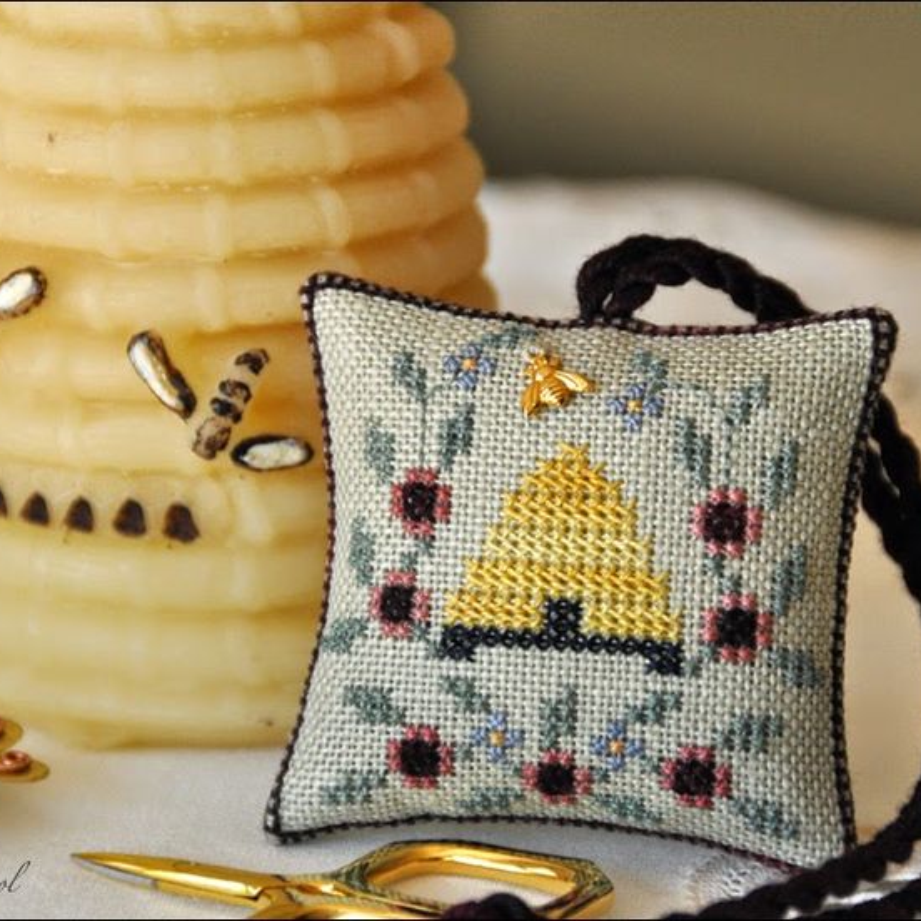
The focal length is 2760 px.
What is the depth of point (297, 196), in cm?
43.0
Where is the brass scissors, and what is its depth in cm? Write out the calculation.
Pixel: (374, 881)
Edge pixels: (74, 856), (609, 881)
Size in pixels = √((609 − 74)² + (881 − 856)²) = 536 px
Real size ≈ 7.7 cm
Distance = focal length × real size / size in pixels = 2760 × 7.7 / 536 = 39.6 cm
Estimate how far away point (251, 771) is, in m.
0.442
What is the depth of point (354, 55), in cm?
43.3
